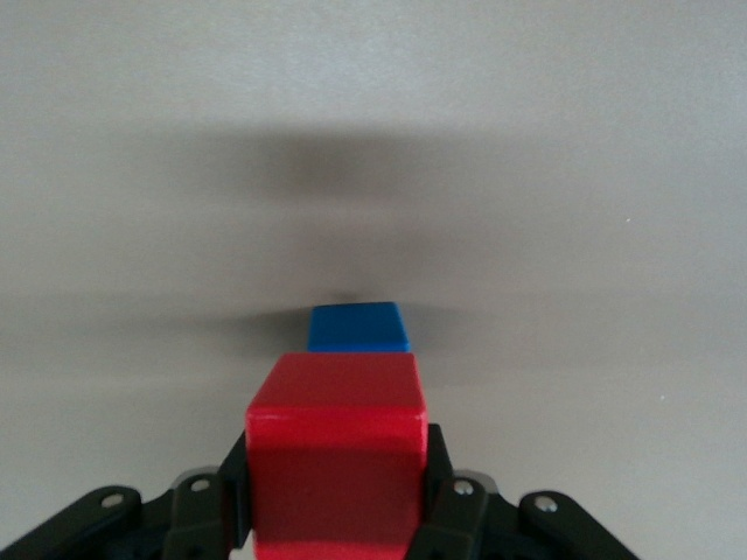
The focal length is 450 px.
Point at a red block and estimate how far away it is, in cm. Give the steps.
Pixel: (339, 420)
Edges: (248, 456), (425, 456)
Span in pixels = 425 - 248 = 177 px
Physical span ≈ 5.0 cm
Distance = focal length * physical span / span in pixels = 450 * 5.0 / 177 = 12.7 cm
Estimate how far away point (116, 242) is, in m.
0.234
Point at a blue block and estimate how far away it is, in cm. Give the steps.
Pixel: (351, 327)
Edges: (311, 327), (404, 327)
Span in pixels = 404 - 311 = 93 px
Physical span ≈ 4.8 cm
Distance = focal length * physical span / span in pixels = 450 * 4.8 / 93 = 23.2 cm
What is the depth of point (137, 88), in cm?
21.0
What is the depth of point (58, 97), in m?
0.208
